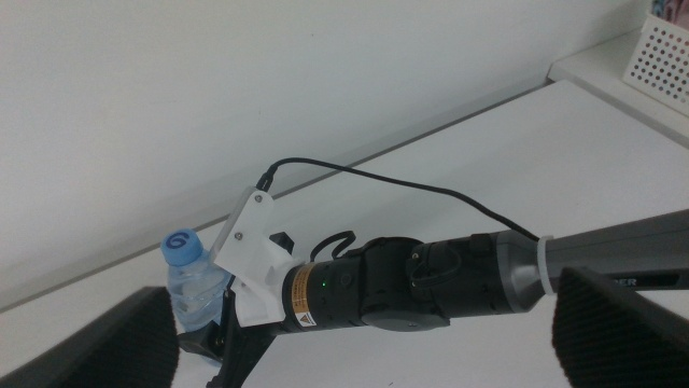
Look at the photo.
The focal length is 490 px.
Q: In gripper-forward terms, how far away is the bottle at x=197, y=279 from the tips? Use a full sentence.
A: The forward offset of the bottle at x=197, y=279 from the gripper's fingertips along the tool axis is 271 mm.
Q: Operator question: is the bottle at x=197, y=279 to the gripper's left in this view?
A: yes
